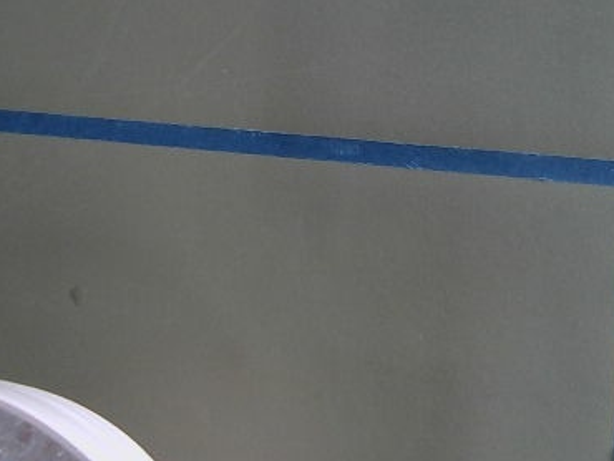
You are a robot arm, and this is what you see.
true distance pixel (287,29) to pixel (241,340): 5 inches.
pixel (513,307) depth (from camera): 12 inches.
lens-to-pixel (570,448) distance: 12 inches.
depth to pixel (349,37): 13 inches.
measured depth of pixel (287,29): 13 inches.
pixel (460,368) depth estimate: 12 inches.
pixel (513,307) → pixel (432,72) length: 4 inches.
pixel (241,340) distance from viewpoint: 13 inches.
